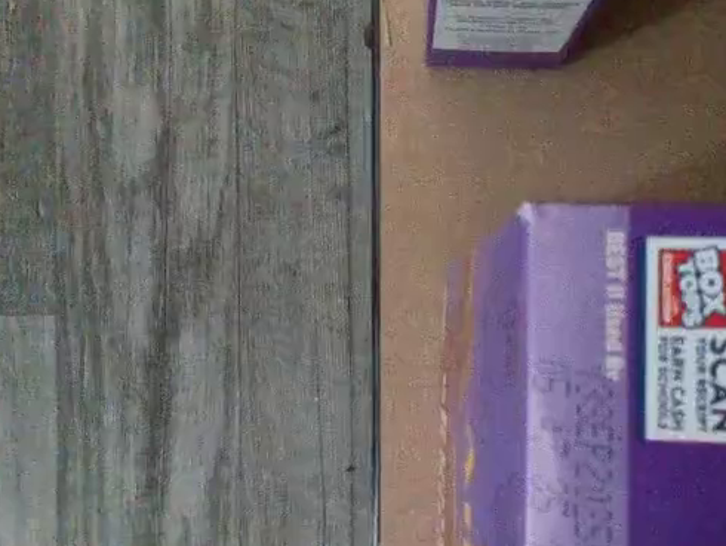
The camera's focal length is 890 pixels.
Relative to the camera, point column 513, row 346 sits at a depth of 120mm.
Looking through the camera, point column 430, row 411 is about 309mm away.
Looking through the camera, point column 704, row 520 is about 104mm away.
Going straight from point column 704, row 520 to point column 513, row 346 covers 32mm.
The depth at point column 369, row 410 is 379mm.
